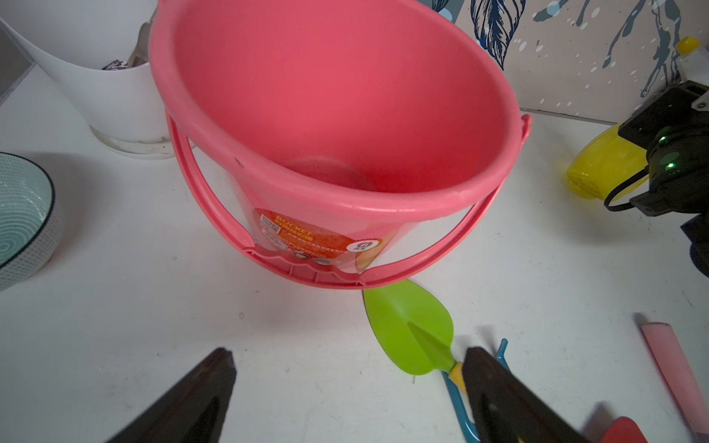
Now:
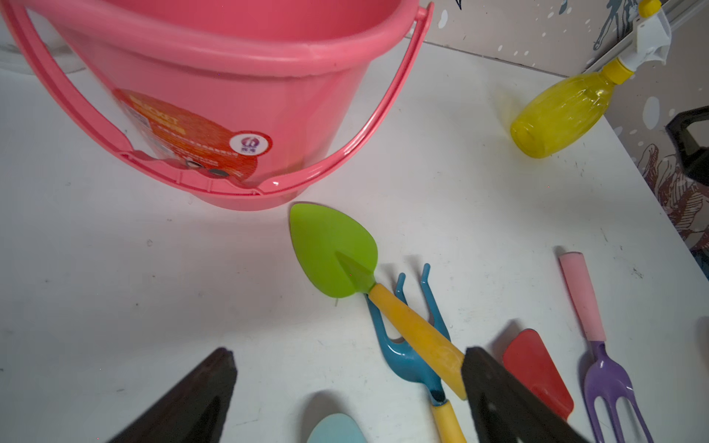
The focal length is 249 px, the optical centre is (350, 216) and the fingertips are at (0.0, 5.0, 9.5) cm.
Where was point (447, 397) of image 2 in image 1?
out of view
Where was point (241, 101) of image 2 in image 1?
[373, 225]
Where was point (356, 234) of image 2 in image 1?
[428, 304]
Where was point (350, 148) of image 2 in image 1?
[448, 241]
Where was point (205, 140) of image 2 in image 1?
[326, 244]
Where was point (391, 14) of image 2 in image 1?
[499, 154]
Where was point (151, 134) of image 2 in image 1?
[273, 234]
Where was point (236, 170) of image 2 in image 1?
[340, 261]
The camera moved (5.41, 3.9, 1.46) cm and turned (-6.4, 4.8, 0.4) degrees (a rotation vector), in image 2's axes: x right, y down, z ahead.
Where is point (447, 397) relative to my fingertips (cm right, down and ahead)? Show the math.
Same point in image 1: out of view, so can't triangulate
Estimated depth ≈ 23.4 cm
Right of the camera ≈ 9.2 cm
Down from the camera ≈ 16.0 cm
From the fingertips = (right, down, depth) - fingertips = (9.2, 16.0, 23.4) - (0.0, 5.0, 9.5) = (9.2, 11.0, 13.9) cm
Between the fingers? no
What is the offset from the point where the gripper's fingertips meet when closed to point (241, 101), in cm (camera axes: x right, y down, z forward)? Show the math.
Same point in image 1: (373, 225)
Lens distortion: small
With the camera's turn undone = (373, 225) rotated by (6.4, -4.8, -0.4) degrees = (352, 197)
Disparity in x = 352 - 241 = 111 px
Pixels from centre = 352 - 350 = 2 px
Depth = (focal length * move right - pixels from centre * move ahead) / disparity = (249 * 5.41 - 2 * 1.46) / 111 = (1347.09 - 2.92) / 111 = 1344.17 / 111 = 12.1 cm
Right of the camera ≈ -5.3 cm
Down from the camera ≈ -5.3 cm
From the fingertips = (right, down, depth) - fingertips = (-5.3, -5.3, 12.1) - (0.0, 5.0, 9.5) = (-5.3, -10.3, 2.6) cm
Between the fingers? no
